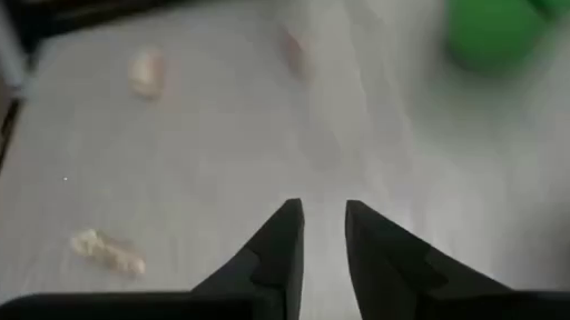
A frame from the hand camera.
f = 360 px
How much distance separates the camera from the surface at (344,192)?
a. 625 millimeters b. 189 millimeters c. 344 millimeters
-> c. 344 millimeters
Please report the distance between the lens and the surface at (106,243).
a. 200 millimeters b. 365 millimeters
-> b. 365 millimeters
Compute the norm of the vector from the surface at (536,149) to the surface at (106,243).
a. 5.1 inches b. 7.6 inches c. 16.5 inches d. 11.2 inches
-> c. 16.5 inches
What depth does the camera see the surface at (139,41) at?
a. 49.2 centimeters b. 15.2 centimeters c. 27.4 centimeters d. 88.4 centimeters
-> a. 49.2 centimeters
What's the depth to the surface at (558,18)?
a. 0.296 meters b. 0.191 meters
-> a. 0.296 meters
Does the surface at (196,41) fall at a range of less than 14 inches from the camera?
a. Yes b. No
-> b. No
